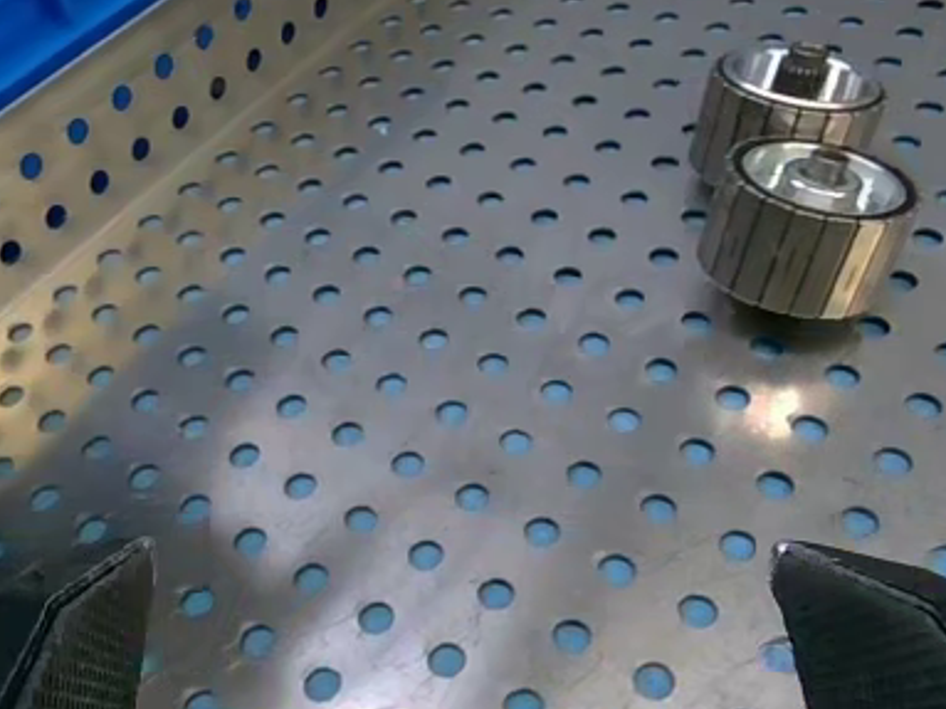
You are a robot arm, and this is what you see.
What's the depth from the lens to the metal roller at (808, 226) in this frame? approximately 17.1 cm
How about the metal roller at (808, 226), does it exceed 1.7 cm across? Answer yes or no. yes
